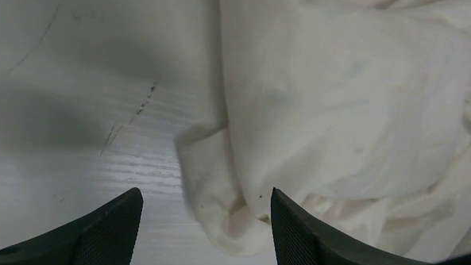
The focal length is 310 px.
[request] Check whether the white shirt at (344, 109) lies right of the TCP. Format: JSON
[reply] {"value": true}
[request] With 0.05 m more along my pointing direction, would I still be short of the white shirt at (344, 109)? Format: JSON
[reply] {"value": true}
